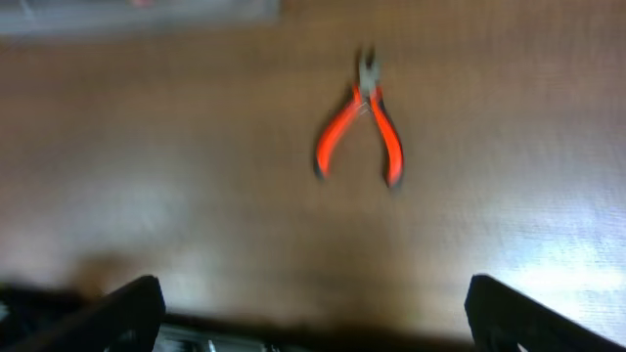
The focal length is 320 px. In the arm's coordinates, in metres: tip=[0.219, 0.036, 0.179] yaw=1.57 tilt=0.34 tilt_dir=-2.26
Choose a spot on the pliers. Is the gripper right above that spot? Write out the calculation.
Pliers: pixel (366, 91)
Where the gripper would land: (369, 170)
Error right in the picture: about -0.004 m
Error up in the picture: about 0.066 m
Picture right, in the arm's axes = (cos(yaw), sin(yaw)) = (cos(1.57), sin(1.57)) = (0.001, 1.000)
Picture up, in the arm's axes = (-sin(yaw), cos(yaw)) = (-1.000, 0.001)
Move = error right * picture right + error up * picture up = -0.004 * (0.001, 1.000) + 0.066 * (-1.000, 0.001) = (-0.066, -0.004) m
Target = tip + move = (0.219, 0.036) + (-0.066, -0.004) = (0.153, 0.032) m
Distance to move = sqrt((-0.066)^2 + (-0.004)^2) = 0.066 m
Lined up (within 0.02 m)? 0.066 >= 0.02, so no
